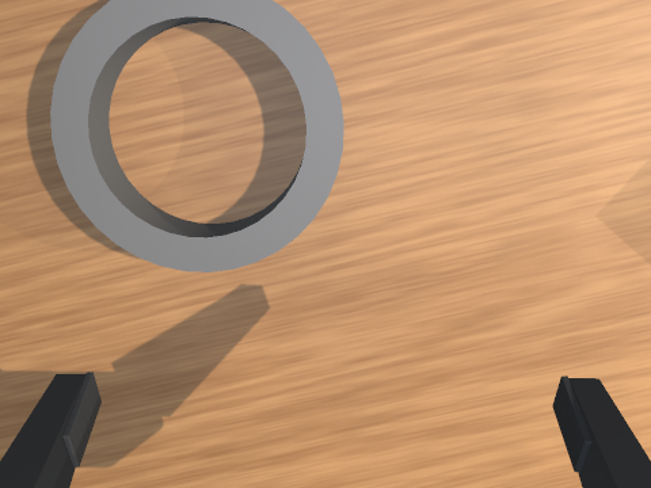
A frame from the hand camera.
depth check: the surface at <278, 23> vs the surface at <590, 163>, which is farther the surface at <590, 163>
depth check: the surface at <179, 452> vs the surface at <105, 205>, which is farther the surface at <179, 452>
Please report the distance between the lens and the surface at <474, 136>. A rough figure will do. 26 centimeters
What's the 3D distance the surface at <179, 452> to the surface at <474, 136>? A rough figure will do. 18 centimeters
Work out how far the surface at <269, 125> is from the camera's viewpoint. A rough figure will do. 26 centimeters
